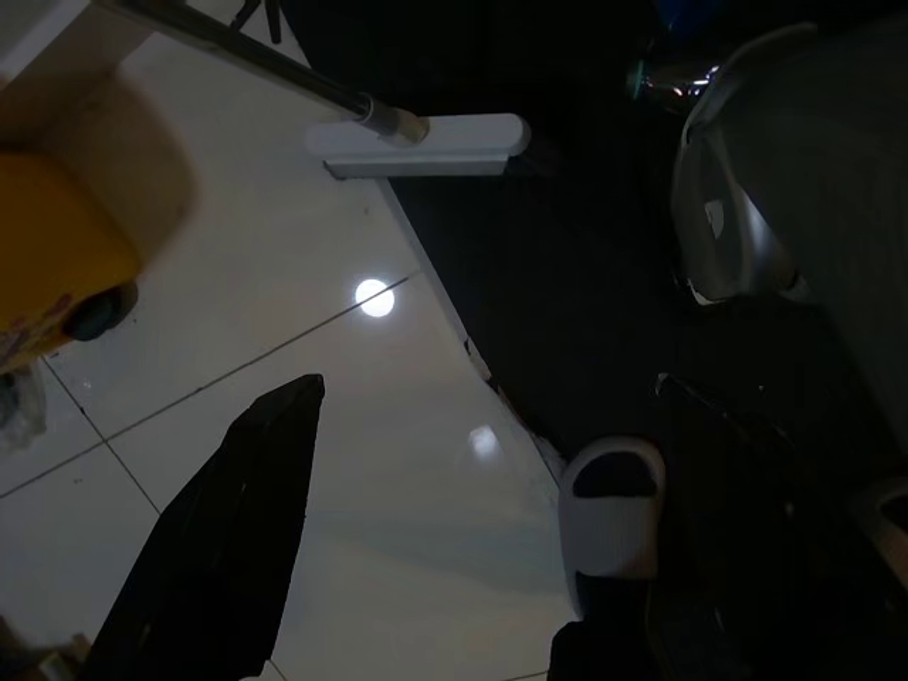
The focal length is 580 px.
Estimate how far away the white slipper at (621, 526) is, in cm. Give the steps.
Physical size ~ 9.9 cm
Endpoints: (561, 526), (657, 526)
Size in pixels = 657 - 561 = 96 px
Depth = focal length * physical size / size in pixels = 580 * 9.9 / 96 = 59.8 cm
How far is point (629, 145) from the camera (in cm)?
52.7
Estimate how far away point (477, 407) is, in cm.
63.7
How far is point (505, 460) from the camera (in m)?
0.646
